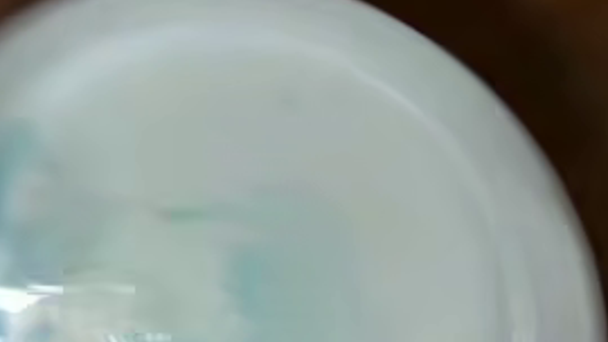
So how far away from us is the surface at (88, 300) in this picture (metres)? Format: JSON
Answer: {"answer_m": 0.20}
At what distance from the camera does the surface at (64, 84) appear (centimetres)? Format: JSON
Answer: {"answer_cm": 19}
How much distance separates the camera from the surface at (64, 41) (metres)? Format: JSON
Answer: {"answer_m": 0.19}
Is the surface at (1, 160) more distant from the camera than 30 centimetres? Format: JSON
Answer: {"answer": false}
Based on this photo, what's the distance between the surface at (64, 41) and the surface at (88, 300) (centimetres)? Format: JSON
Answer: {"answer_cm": 7}
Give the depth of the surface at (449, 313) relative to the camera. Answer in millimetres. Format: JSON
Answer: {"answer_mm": 192}
